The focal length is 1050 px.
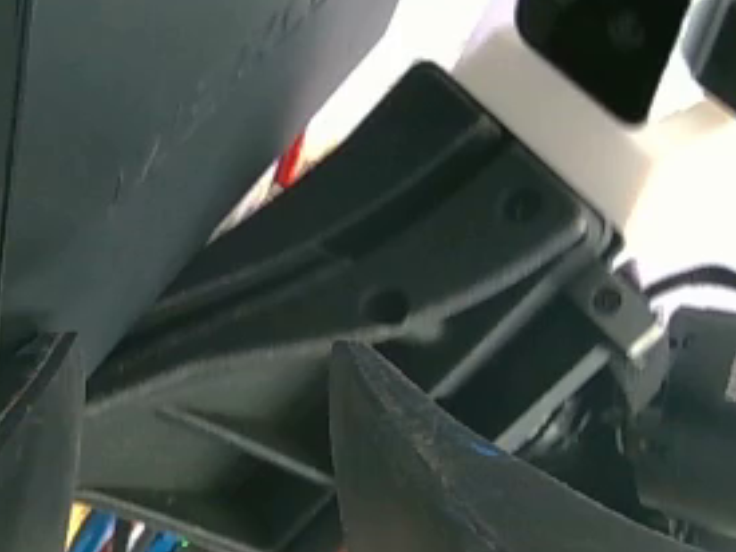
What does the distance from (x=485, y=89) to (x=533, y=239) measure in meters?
0.046

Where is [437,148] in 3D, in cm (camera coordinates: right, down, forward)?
(1.3, -2.6, 21.5)

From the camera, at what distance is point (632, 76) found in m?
0.217

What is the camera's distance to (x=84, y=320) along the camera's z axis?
156mm

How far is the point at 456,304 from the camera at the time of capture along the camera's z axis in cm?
19.8

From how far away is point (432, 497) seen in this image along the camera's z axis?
0.089 metres

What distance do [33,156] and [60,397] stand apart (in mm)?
33

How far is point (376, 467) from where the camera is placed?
107 millimetres

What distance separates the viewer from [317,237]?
8.13 inches

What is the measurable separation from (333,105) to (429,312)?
8.38 inches

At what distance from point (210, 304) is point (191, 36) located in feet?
0.225

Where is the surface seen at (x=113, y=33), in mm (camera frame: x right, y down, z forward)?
(-28, -27, 112)

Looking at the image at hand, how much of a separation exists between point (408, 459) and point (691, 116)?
147 mm

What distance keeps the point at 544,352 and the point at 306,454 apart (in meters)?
0.052

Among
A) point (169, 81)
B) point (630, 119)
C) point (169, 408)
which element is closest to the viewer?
point (169, 81)

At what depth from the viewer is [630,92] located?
21.9cm

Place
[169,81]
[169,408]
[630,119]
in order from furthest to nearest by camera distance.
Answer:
1. [630,119]
2. [169,408]
3. [169,81]

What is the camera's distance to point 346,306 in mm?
196

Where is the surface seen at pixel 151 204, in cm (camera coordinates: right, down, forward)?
(-3.3, -1.1, 15.7)

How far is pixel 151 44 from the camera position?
0.123 metres

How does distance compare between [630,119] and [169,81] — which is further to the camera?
[630,119]
